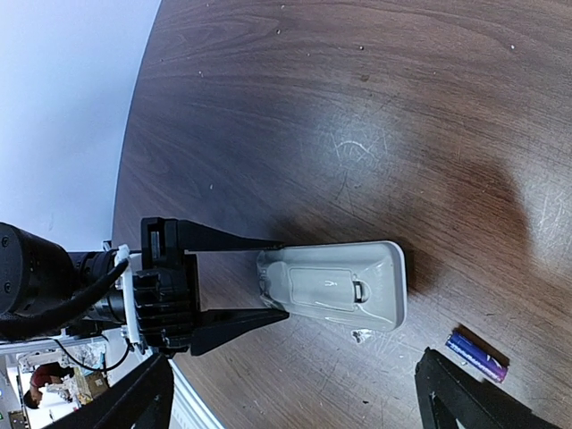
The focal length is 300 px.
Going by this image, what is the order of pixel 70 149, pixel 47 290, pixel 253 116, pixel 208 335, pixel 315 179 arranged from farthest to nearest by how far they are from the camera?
pixel 70 149 → pixel 253 116 → pixel 315 179 → pixel 208 335 → pixel 47 290

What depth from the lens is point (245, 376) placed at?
0.945 ft

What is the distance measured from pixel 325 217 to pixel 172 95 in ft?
1.022

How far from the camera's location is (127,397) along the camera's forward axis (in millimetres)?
62

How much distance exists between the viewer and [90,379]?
2.114 meters

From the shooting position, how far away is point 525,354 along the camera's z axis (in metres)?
0.124

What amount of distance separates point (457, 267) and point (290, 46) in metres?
0.220

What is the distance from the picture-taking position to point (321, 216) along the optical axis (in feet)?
0.732

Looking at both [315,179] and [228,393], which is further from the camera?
[228,393]

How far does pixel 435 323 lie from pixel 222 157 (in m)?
0.246

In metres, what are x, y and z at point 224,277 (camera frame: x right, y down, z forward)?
(-0.068, 0.067, 0.305)

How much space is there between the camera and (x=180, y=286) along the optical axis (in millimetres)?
192

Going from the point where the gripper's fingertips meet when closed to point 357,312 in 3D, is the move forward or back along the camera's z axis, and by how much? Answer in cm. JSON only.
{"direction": "forward", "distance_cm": 7.0}

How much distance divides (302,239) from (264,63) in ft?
0.547

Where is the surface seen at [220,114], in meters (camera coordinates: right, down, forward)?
(-0.075, -0.105, 0.309)

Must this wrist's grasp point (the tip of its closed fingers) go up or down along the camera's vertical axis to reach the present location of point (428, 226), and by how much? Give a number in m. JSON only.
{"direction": "up", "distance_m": 0.046}

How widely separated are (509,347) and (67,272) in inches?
11.19

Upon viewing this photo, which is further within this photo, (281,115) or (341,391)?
(281,115)

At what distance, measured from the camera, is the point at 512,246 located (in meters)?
0.135

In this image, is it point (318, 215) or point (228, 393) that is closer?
point (318, 215)

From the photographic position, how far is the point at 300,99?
23.4cm

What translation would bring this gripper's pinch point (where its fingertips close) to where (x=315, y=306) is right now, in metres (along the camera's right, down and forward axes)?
(0.014, 0.005, 0.095)

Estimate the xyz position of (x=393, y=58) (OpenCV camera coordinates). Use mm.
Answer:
(70, -105, 180)

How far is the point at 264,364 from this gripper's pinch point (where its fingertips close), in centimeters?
19.8

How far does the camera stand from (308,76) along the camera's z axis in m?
0.228

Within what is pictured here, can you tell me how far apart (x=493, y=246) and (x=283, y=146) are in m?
0.175

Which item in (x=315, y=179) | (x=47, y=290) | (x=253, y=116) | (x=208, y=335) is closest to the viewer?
(x=47, y=290)
